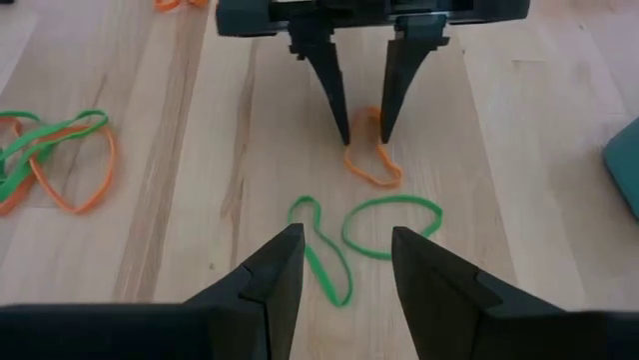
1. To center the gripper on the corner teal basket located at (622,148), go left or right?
right
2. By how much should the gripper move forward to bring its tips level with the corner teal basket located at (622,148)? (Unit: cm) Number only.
13.8
